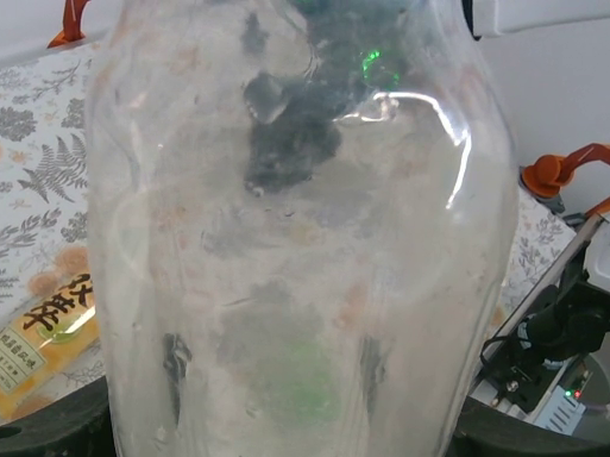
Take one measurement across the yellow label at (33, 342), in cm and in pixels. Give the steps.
Physical size: about 5.7 cm
Opposite edges: (16, 319), (56, 373)
Apparent size = sqrt((56 - 16)^2 + (373 - 319)^2) = 67 px
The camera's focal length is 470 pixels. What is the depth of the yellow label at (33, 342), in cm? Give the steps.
Depth = focal length * physical size / apparent size = 470 * 5.7 / 67 = 40.0 cm
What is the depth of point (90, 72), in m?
0.657
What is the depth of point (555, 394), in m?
0.556
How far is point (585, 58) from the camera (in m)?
0.656
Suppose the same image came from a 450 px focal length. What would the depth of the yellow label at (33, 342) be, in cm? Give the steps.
Depth = focal length * physical size / apparent size = 450 * 5.7 / 67 = 38.3 cm
